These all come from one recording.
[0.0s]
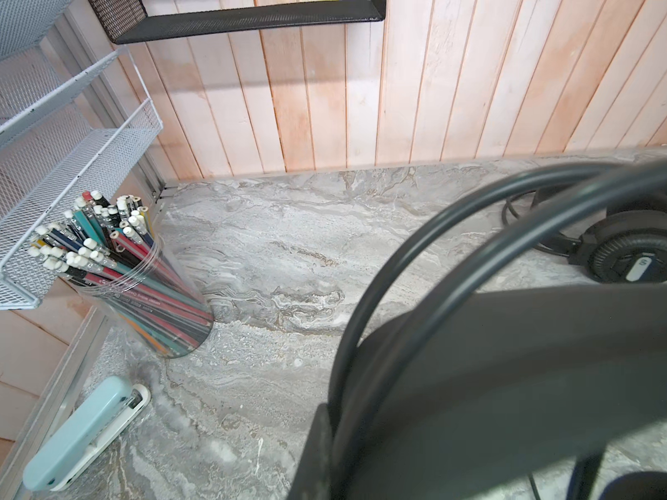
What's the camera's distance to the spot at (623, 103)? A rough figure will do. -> 0.57 meters
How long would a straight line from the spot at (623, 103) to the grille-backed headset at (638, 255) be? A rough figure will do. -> 0.42 meters
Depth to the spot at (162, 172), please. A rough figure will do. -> 0.63 meters
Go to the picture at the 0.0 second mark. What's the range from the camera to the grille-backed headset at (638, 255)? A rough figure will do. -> 0.34 meters
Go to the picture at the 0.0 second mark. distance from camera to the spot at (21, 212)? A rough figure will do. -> 0.36 meters
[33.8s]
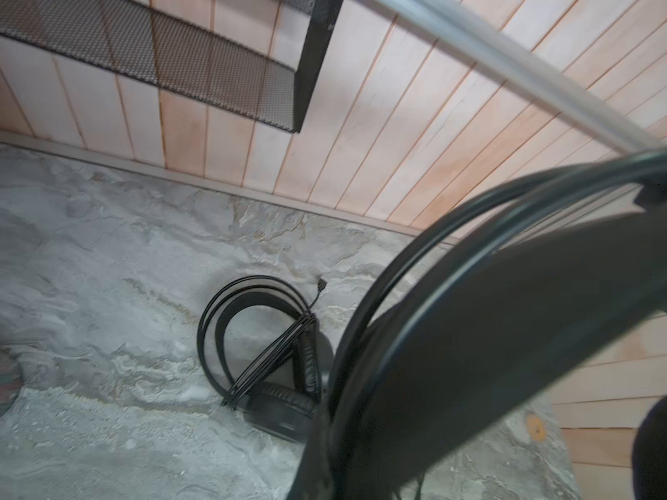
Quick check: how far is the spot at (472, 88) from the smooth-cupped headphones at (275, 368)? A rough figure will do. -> 0.50 meters
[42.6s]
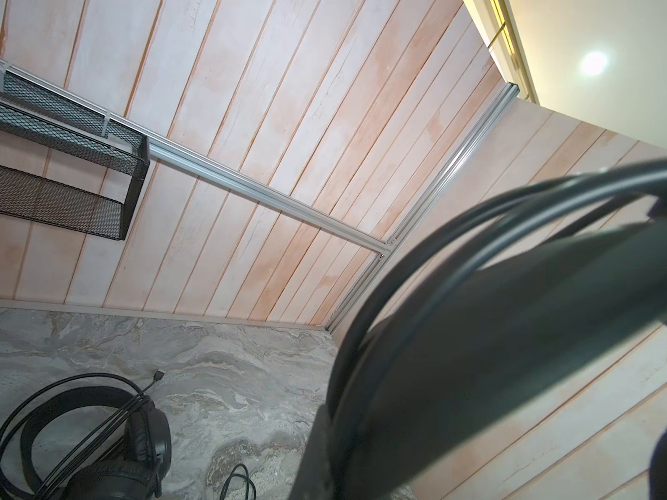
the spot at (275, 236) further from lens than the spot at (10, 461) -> yes
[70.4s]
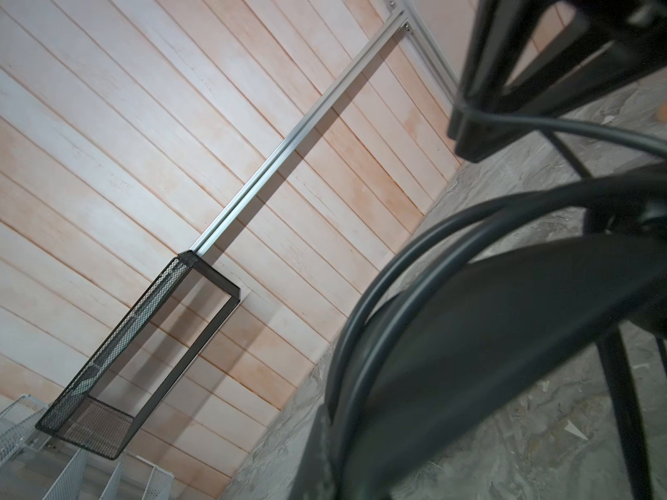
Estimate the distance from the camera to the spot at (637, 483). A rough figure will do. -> 0.12 meters
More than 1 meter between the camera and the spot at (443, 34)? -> no
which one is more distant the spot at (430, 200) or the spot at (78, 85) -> the spot at (430, 200)
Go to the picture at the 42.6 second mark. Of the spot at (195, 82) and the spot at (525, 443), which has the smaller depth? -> the spot at (195, 82)
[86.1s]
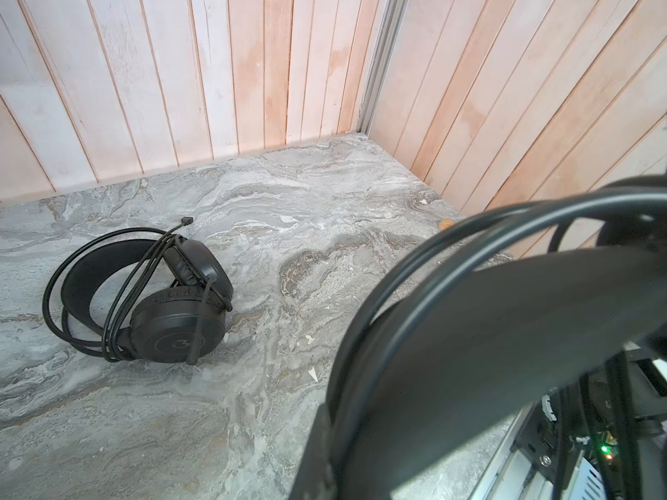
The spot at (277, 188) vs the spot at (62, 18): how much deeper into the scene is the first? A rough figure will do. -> 0.21 meters
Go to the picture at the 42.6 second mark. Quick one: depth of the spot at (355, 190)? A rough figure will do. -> 0.81 meters
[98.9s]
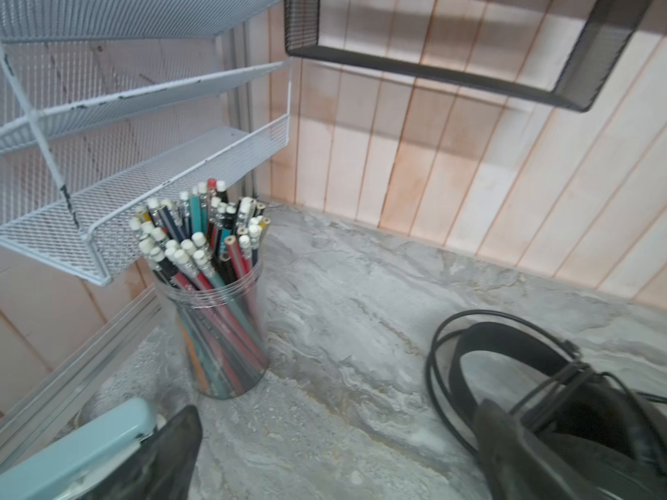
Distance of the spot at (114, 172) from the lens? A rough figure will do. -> 0.33 meters
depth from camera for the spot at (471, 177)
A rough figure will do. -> 0.49 meters
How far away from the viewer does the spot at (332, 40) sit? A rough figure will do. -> 0.44 meters
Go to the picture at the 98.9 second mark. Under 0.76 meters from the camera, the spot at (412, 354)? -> yes
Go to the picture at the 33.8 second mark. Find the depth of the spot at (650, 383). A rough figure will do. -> 0.55 meters
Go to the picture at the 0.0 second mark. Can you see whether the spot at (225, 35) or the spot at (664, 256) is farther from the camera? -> the spot at (225, 35)
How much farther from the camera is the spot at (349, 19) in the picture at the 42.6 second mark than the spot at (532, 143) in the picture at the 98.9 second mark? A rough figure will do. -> 0.13 meters
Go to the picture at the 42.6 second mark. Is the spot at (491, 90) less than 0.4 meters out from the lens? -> no
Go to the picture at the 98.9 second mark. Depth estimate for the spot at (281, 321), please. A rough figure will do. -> 0.37 meters
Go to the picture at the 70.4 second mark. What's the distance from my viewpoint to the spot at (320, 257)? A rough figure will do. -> 0.73 meters
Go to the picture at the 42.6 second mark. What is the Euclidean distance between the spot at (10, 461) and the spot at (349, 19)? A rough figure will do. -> 0.86 meters
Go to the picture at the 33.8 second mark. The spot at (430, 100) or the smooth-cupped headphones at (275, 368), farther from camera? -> the spot at (430, 100)
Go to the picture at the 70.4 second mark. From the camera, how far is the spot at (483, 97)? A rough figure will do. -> 0.12 meters
